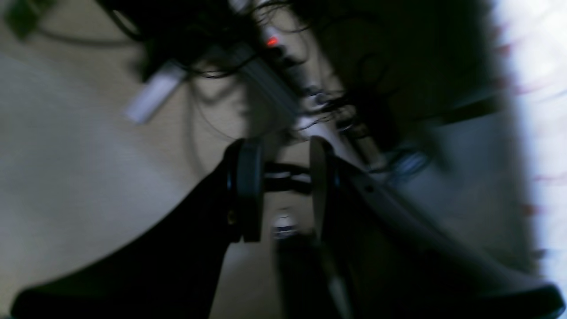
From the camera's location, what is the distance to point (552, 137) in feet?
0.50

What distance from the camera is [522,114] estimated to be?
0.473 feet

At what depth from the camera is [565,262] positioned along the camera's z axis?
0.20 m

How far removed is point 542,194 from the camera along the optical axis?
171 millimetres

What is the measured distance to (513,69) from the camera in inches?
5.23

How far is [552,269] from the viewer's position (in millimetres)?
206
